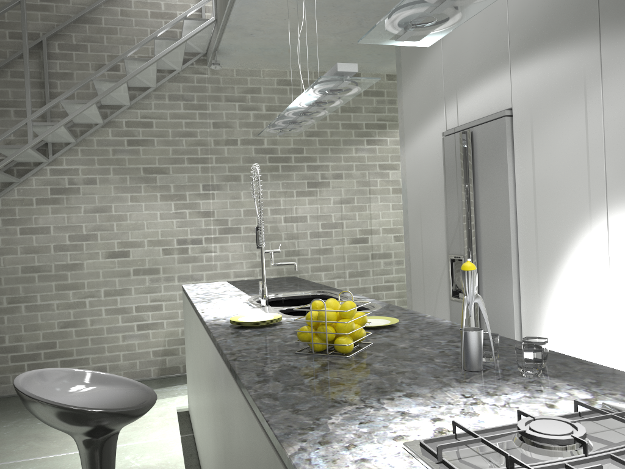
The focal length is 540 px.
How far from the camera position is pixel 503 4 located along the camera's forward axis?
10.7 ft

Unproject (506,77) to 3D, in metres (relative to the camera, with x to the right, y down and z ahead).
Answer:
(1.17, -0.95, 3.28)

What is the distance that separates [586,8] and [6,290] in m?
4.88

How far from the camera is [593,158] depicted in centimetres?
267

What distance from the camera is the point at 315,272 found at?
5.64 m

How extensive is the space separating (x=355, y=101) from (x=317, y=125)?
51cm

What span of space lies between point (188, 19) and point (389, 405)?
4.05 m

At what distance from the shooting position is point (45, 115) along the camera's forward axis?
4.91 m

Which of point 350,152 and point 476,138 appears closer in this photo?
point 476,138

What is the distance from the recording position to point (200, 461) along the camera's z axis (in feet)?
10.3

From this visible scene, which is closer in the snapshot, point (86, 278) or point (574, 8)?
point (574, 8)

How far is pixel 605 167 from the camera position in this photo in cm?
261

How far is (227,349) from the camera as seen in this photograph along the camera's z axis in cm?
182

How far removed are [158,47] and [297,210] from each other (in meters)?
2.03

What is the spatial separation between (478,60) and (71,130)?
360 centimetres

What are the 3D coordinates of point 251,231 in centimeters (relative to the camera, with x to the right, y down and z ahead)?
(-62, -3, 545)

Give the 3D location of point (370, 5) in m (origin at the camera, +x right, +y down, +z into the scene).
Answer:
(0.43, -1.70, 4.03)

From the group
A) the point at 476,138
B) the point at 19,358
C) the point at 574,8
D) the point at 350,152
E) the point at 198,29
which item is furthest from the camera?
the point at 350,152

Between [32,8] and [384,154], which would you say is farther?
[384,154]

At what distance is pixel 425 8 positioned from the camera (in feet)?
5.53

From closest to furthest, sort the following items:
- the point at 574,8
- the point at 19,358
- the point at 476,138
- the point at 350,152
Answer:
the point at 574,8, the point at 476,138, the point at 19,358, the point at 350,152

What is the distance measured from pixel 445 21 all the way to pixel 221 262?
12.9ft

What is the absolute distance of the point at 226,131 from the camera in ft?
17.6
